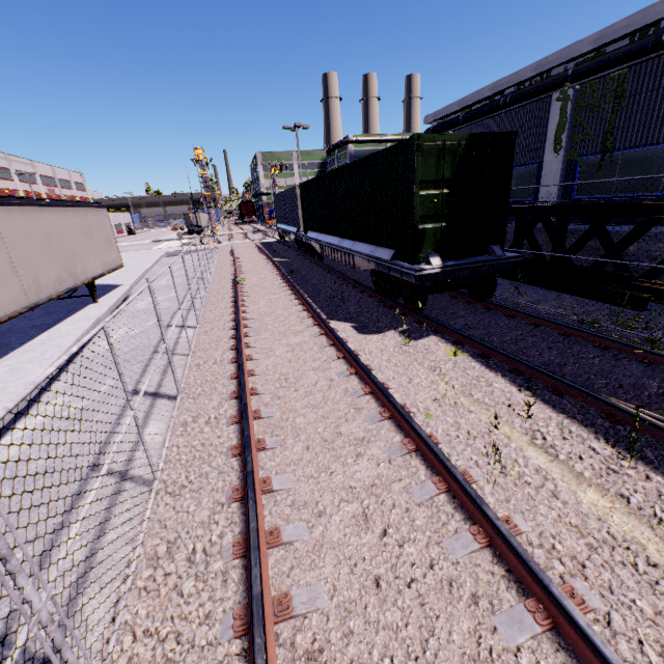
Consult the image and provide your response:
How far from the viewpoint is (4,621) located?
2805 mm

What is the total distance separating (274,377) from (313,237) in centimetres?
1128

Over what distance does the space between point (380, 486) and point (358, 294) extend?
26.7 ft

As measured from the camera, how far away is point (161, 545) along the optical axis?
3.25 m

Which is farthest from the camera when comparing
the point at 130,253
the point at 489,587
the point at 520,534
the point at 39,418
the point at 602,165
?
the point at 130,253

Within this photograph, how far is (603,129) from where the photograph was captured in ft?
39.8

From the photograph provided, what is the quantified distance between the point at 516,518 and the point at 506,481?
51 cm

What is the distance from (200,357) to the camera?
7.48 meters

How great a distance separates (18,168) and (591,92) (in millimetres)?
82057

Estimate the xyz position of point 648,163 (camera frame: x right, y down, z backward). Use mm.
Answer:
(10599, -5638, -11102)

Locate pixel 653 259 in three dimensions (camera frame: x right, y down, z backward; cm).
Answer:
(958, -215, -991)

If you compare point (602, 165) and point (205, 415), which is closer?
point (205, 415)

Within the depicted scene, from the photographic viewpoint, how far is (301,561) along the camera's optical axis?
2.92 metres

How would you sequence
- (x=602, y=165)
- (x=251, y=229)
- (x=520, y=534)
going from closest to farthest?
(x=520, y=534)
(x=602, y=165)
(x=251, y=229)

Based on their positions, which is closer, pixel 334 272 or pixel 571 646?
pixel 571 646

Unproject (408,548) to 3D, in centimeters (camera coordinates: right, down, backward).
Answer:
(68, 194, -297)

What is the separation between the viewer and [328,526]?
10.6ft

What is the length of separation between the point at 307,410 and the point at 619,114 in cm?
1505

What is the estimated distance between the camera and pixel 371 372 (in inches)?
220

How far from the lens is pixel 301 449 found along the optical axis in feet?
14.0

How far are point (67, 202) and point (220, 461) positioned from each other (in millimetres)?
12656

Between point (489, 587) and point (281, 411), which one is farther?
point (281, 411)

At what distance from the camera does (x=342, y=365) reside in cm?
639
